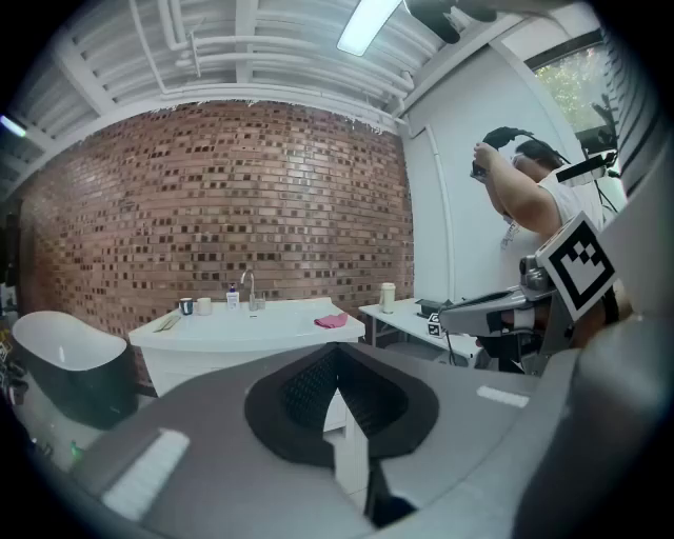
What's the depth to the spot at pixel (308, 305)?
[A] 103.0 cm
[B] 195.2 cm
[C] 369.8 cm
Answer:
A
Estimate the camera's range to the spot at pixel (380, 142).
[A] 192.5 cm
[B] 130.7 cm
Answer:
B
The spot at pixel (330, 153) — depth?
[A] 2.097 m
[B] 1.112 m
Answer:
B
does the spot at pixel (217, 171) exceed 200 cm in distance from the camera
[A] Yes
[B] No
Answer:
B
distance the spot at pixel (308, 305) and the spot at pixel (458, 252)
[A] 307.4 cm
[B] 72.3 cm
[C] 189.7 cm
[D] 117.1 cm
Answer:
D
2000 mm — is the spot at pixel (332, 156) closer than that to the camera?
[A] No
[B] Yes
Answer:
B
